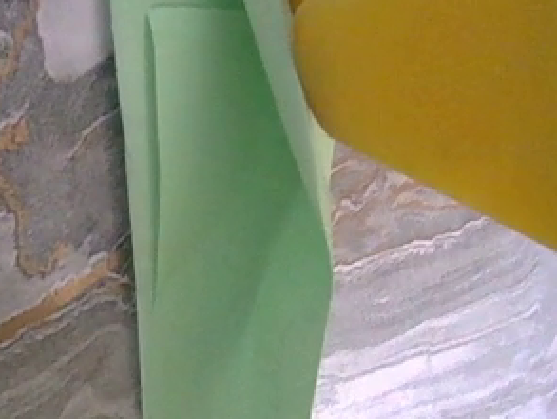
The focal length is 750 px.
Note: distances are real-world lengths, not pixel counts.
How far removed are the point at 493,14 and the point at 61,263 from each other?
0.057 m

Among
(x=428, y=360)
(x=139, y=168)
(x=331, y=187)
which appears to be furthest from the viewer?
(x=428, y=360)

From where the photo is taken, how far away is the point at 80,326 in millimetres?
94

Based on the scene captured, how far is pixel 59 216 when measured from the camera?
0.295 ft

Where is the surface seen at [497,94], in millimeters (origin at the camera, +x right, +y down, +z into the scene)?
(19, -10, 68)

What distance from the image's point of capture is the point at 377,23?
0.245 ft

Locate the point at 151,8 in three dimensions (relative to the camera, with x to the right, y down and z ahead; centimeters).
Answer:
(-1.6, -2.5, 9.3)

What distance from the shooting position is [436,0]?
0.068m

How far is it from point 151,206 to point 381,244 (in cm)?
4.8

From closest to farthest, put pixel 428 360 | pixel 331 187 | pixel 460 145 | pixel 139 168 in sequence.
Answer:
pixel 460 145 → pixel 139 168 → pixel 331 187 → pixel 428 360

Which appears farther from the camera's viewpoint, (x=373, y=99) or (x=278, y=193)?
(x=278, y=193)

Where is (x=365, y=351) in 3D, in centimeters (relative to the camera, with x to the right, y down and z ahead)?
(1.5, 2.5, 13.0)

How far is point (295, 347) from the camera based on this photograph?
117mm

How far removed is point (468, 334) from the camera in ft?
0.492

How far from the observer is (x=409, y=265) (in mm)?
135

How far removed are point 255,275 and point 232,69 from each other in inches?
1.17

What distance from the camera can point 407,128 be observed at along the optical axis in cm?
7.8

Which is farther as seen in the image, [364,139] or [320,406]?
[320,406]

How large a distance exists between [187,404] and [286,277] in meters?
0.024

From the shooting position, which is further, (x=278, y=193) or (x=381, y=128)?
(x=278, y=193)

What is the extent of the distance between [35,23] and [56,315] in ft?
0.115

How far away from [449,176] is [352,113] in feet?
0.044

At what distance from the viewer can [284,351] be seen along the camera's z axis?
11.5cm
